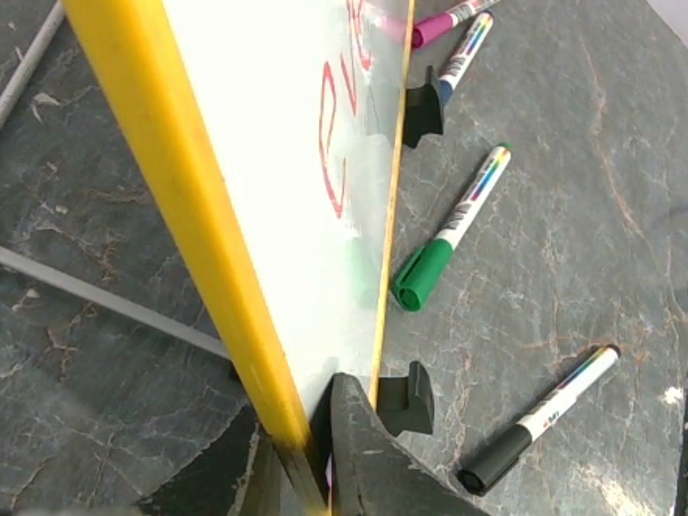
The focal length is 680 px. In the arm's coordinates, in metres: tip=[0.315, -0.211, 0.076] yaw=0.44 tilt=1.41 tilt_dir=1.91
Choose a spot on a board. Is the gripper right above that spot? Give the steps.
Board: pixel (242, 28)
Going straight down, the gripper lands at: (191, 468)
Gap right in the image ≈ -0.049 m (measured in the arm's xy plane; from this camera angle, the point appears right of the landing spot)
Gap up in the image ≈ 0.006 m
Image right, in the arm's axes = (cos(yaw), sin(yaw)) = (cos(0.44), sin(0.44)) = (0.905, 0.426)
Image up, in the arm's axes = (-sin(yaw), cos(yaw)) = (-0.426, 0.905)
Move = gap right × image right + gap up × image up = -0.049 × (0.905, 0.426) + 0.006 × (-0.426, 0.905) = (-0.047, -0.015) m
New position = tip + move = (0.315, -0.211) + (-0.047, -0.015) = (0.268, -0.226) m
Length of the move = √((-0.047)² + (-0.015)²) = 0.049 m
Lined up (within 0.02 m)? 0.049 ≥ 0.02, so no
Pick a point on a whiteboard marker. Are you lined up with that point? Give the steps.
Whiteboard marker: pixel (498, 454)
Going straight down, the gripper lands at: (191, 468)
Gap right in the image ≈ 0.126 m
Gap up in the image ≈ 0.020 m
Image right, in the arm's axes = (cos(yaw), sin(yaw)) = (cos(0.44), sin(0.44)) = (0.905, 0.426)
Image up, in the arm's axes = (-sin(yaw), cos(yaw)) = (-0.426, 0.905)
Move = gap right × image right + gap up × image up = 0.126 × (0.905, 0.426) + 0.020 × (-0.426, 0.905) = (0.106, 0.072) m
New position = tip + move = (0.315, -0.211) + (0.106, 0.072) = (0.421, -0.139) m
Length of the move = √(0.106² + 0.072²) = 0.128 m
Lined up (within 0.02 m)? 0.128 ≥ 0.02, so no
